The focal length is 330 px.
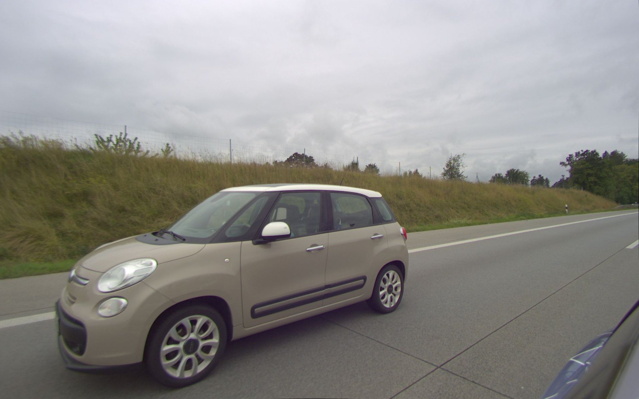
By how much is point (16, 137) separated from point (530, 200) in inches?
1793

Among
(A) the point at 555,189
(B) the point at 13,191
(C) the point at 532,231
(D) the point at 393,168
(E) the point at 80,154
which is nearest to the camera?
(B) the point at 13,191

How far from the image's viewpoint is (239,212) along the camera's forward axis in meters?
4.45

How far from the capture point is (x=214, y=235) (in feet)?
11.7

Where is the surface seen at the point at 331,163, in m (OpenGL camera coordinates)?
(1.08, 2.12, -22.42)

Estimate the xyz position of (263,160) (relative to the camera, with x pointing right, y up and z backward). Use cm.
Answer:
(-295, 195, -1873)

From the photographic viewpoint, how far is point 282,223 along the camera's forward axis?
4.04m

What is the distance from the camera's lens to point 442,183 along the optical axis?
30545 millimetres

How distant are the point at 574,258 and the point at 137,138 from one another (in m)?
23.3

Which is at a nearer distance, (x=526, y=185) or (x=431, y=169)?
(x=431, y=169)

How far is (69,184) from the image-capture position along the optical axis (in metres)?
11.4

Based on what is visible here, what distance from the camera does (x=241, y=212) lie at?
4.52 m

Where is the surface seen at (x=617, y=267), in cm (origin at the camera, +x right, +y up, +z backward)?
(648, -148, -709)

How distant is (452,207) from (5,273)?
1026 inches

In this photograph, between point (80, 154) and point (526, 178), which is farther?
point (526, 178)

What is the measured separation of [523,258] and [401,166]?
20.3 meters

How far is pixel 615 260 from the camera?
7907 mm

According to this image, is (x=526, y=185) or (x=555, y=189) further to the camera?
(x=555, y=189)

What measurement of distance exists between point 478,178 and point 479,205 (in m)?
9.49

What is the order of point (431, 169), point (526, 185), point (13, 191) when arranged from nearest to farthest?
point (13, 191) < point (431, 169) < point (526, 185)

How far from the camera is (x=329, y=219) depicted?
13.7 feet

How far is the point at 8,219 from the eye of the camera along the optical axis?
369 inches

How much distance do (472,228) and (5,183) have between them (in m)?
18.2
